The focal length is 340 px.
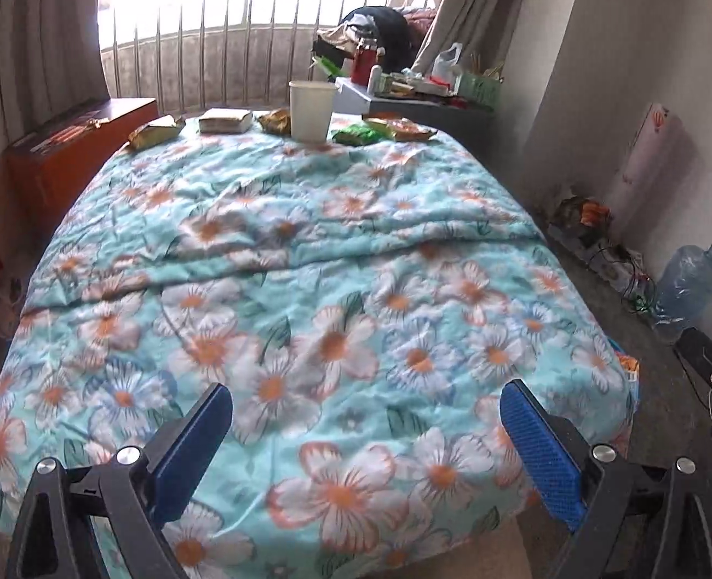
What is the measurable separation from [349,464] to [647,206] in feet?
5.793

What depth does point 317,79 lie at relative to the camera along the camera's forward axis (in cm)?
205.8

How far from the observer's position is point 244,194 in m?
0.341

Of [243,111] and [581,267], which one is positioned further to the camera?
[581,267]

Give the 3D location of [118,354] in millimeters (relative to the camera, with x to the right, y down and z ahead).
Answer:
(-180, 48, 204)

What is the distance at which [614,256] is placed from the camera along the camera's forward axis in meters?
1.146

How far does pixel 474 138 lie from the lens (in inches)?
49.09

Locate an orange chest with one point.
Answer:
(70, 152)

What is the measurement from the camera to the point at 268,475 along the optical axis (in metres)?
0.171

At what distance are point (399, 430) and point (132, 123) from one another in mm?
1082

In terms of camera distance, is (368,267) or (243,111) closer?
(368,267)

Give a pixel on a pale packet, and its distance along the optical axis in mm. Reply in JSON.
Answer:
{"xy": [225, 120], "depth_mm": 443}

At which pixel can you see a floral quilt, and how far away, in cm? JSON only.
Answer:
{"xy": [311, 294], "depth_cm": 27.1}

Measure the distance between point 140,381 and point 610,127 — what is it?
200.3cm

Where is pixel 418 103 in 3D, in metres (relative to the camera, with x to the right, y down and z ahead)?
(0.215, -0.652, 1.042)

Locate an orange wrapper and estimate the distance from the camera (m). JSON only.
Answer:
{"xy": [404, 130], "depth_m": 0.505}

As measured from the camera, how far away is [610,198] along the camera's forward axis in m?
1.172

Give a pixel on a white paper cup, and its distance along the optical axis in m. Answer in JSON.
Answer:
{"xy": [311, 110], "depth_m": 0.419}

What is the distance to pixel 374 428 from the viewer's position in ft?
0.664

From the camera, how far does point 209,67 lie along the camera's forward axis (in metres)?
1.727

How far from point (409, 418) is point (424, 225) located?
0.652 feet

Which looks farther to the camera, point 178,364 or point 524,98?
point 524,98

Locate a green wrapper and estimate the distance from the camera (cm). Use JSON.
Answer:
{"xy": [360, 135], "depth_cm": 46.5}
